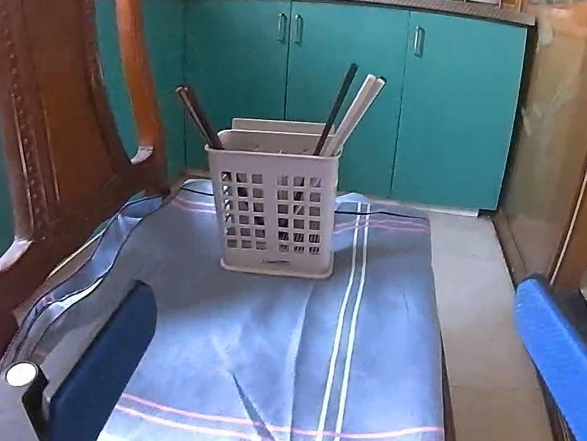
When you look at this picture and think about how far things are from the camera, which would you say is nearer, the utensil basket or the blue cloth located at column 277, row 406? The blue cloth.
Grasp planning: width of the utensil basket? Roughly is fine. 13 centimeters.
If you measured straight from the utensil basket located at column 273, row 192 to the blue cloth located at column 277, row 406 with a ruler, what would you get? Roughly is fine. 22 centimeters.
